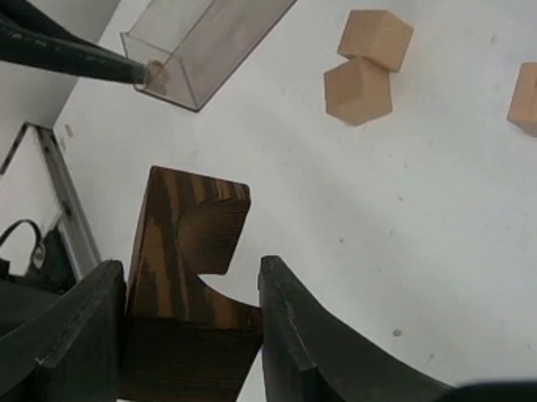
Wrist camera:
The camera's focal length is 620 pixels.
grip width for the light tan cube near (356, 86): 3.9 centimeters.
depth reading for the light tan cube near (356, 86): 37.3 centimeters.
